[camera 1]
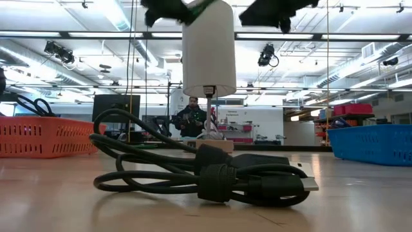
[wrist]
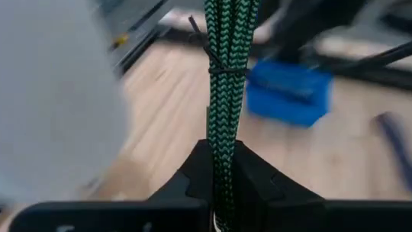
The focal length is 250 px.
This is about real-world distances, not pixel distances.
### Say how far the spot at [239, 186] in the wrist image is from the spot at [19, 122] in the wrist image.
5.6 inches

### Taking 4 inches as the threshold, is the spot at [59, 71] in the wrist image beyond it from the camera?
yes

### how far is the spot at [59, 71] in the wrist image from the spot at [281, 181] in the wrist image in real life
5.9 inches

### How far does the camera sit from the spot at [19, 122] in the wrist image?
5.7 inches

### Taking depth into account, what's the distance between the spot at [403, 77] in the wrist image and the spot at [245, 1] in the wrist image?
26.1 inches

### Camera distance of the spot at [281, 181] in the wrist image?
2.7 inches

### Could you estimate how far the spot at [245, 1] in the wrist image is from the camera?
3.1 inches

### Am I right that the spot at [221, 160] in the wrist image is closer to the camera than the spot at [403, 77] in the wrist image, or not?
yes

